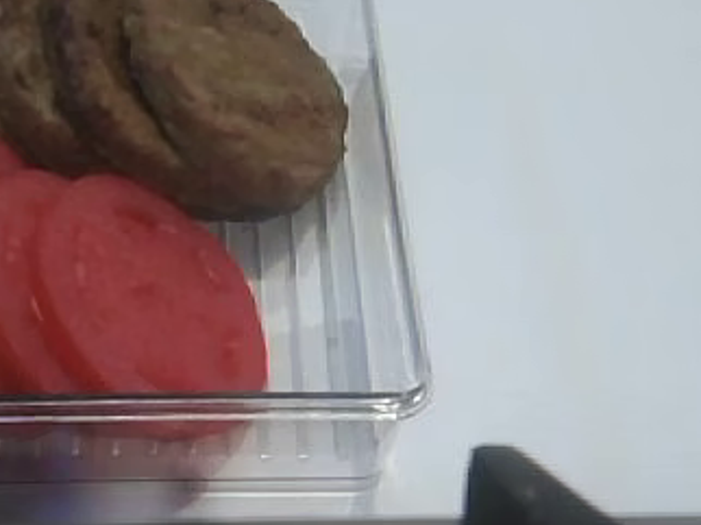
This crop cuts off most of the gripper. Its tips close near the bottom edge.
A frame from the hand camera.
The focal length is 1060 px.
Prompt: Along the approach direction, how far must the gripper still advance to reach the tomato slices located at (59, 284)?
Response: 15.2 centimetres

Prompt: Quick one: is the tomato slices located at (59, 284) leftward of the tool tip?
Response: yes

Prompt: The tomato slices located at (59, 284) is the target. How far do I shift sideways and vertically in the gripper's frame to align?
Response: 3.9 centimetres to the left, 2.7 centimetres down

